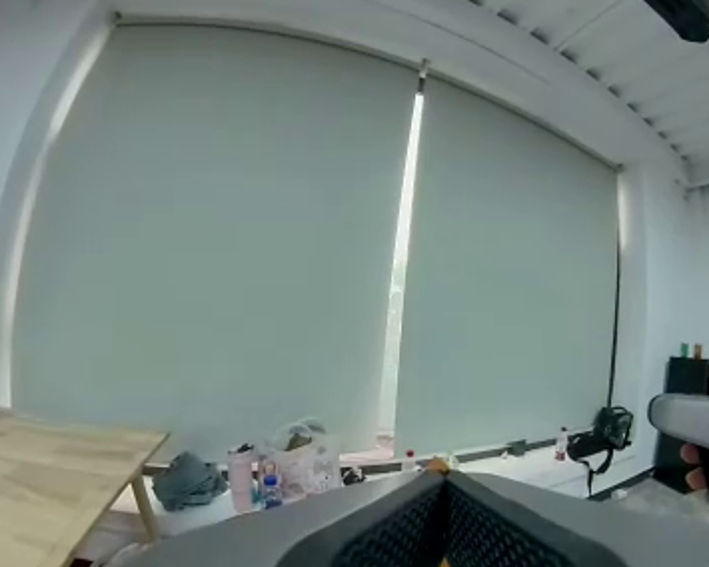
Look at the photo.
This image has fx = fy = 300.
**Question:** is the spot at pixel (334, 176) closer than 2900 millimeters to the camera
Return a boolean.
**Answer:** true

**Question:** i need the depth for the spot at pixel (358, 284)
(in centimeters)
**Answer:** Roughly 135.4 centimeters from the viewpoint.

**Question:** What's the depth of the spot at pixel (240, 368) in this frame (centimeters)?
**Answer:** About 123.4 centimeters from the camera.

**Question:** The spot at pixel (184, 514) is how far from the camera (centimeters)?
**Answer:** Around 92.8 centimeters.

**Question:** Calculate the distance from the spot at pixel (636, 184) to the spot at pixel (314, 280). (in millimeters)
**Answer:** I get 2359 millimeters.

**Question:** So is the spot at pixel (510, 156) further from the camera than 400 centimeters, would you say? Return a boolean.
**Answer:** false

